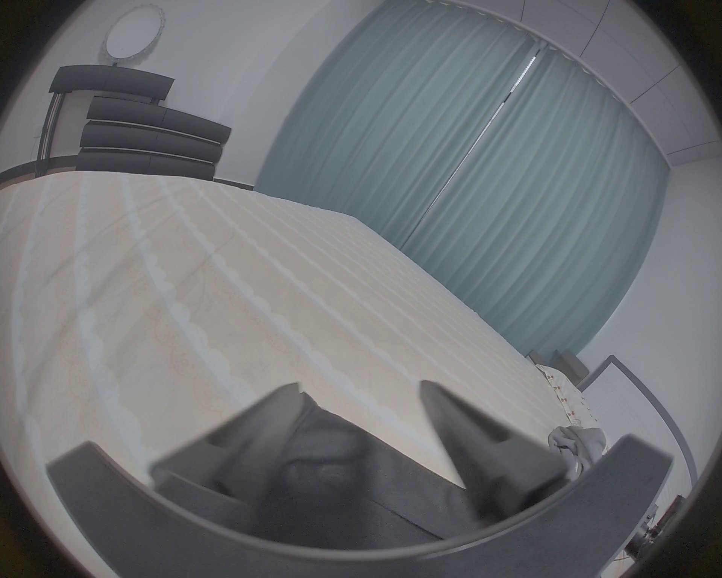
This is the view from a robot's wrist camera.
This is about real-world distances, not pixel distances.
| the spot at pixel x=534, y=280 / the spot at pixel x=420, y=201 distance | 97.0 cm |
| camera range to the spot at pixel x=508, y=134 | 89.6 cm |
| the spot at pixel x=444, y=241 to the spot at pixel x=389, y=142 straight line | 83.2 cm |
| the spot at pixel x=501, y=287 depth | 117.1 cm |
